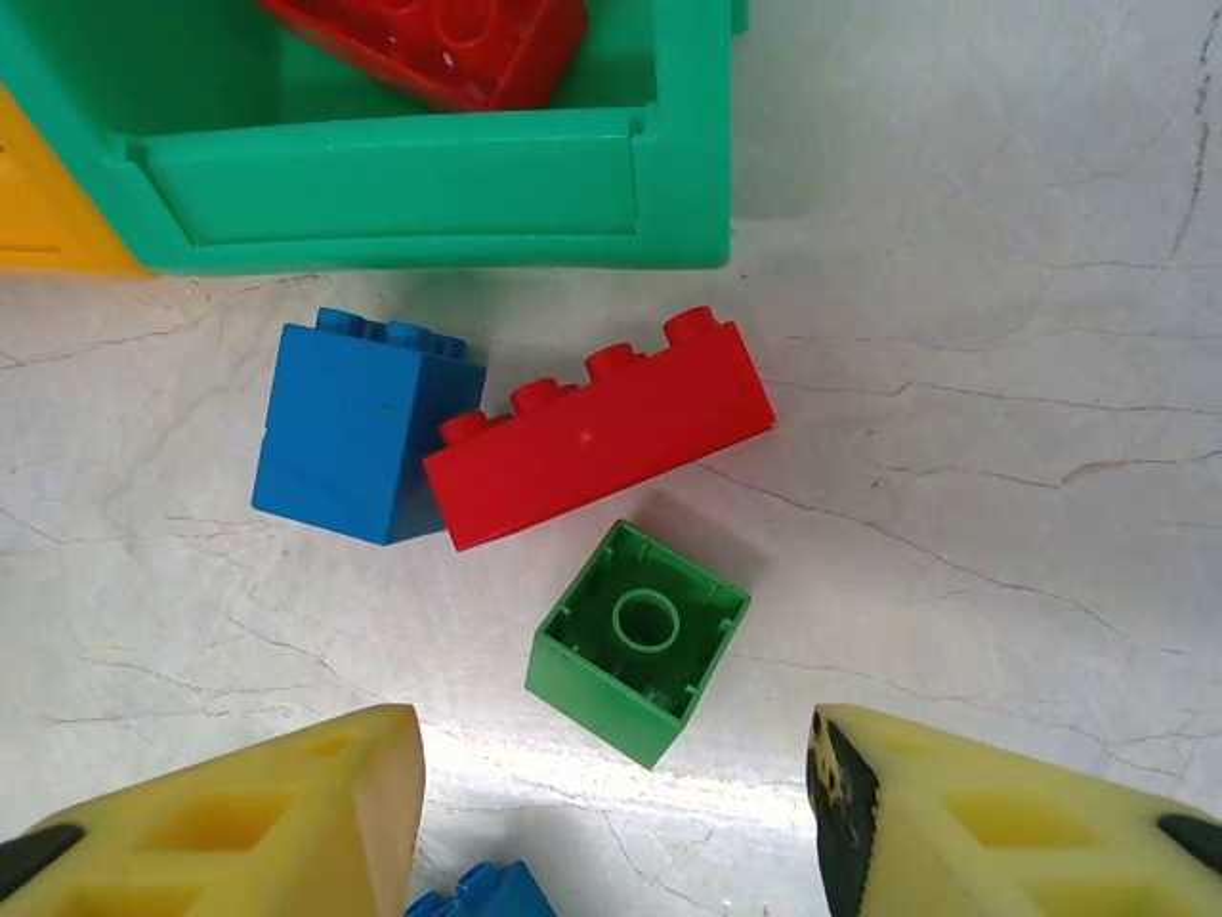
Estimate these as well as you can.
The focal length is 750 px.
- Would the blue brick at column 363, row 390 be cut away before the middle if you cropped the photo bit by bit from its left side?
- yes
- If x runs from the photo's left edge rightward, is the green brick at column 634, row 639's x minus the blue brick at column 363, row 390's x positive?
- yes
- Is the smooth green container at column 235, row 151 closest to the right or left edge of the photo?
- left
